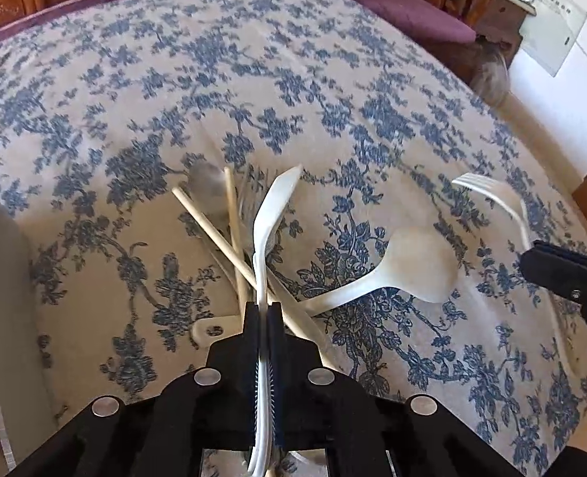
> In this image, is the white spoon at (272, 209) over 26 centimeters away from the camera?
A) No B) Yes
A) No
